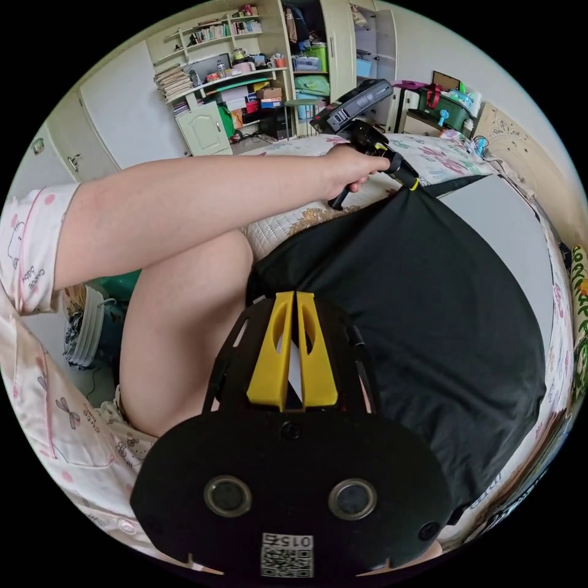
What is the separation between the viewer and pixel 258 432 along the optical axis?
0.147ft
